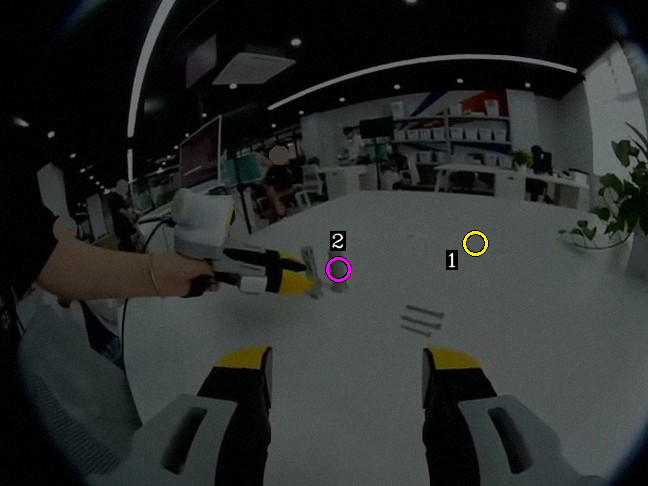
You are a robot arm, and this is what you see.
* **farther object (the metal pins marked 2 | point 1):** point 1
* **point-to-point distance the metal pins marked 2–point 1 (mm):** 317
